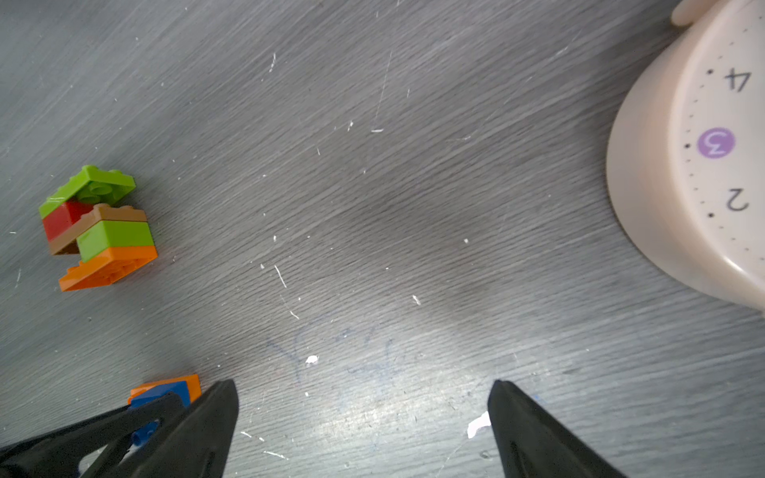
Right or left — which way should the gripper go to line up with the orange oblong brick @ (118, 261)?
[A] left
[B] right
[A] left

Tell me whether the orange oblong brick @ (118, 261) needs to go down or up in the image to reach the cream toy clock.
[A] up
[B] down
[A] up

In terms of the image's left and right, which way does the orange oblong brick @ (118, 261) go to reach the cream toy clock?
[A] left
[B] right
[B] right

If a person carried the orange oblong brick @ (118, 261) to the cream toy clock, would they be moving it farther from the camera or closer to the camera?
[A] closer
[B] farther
[A] closer

